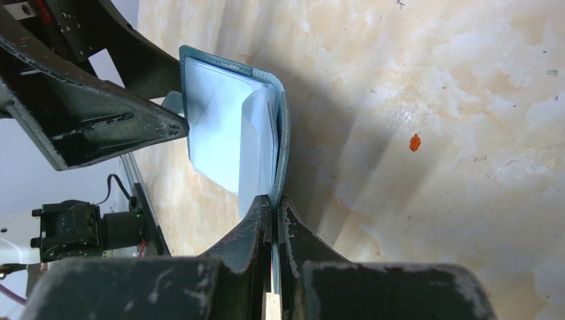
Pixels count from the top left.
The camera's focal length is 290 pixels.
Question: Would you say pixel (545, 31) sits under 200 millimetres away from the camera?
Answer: yes

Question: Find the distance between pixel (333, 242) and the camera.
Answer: Around 16.5 centimetres.

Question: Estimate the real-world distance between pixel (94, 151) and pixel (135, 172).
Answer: That's roughly 44.9 centimetres.

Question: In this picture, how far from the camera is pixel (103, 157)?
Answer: Its depth is about 19.3 centimetres.

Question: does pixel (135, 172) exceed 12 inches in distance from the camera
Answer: yes

